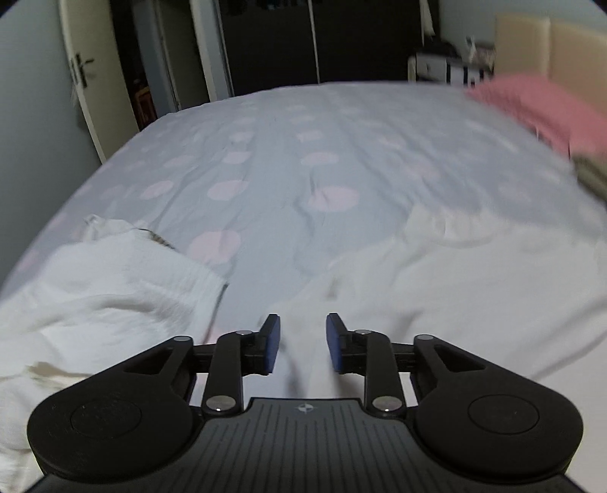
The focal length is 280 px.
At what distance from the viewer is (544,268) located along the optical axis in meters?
0.255

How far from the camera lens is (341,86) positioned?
112.8cm

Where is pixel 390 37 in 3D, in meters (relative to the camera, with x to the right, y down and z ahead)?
(0.679, -1.752, 1.731)

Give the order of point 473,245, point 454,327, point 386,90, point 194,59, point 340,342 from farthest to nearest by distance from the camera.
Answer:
point 194,59
point 386,90
point 473,245
point 454,327
point 340,342

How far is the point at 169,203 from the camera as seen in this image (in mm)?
457

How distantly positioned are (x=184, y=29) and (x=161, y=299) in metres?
4.431

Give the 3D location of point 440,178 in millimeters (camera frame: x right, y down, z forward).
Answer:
(226, -126, 431)

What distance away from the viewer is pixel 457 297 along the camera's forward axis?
243 millimetres

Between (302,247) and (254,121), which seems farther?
(254,121)

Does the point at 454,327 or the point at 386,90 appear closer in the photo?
the point at 454,327

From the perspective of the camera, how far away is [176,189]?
1.619 feet

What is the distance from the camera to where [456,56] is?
57.90 inches

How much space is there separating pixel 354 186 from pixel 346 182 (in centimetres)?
1.7

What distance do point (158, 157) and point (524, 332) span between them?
0.841 m

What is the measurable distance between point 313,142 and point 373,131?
15.5 centimetres

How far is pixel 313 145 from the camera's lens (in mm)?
572

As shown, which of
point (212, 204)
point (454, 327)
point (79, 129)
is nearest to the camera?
point (454, 327)

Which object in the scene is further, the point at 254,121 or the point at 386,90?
the point at 386,90

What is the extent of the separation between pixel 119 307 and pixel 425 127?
0.737 metres

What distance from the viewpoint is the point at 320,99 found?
921 millimetres

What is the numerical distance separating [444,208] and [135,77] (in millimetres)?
4244

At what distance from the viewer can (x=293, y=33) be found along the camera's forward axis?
174.0 centimetres

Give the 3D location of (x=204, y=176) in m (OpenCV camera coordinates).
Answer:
(-0.200, -0.149, 0.516)
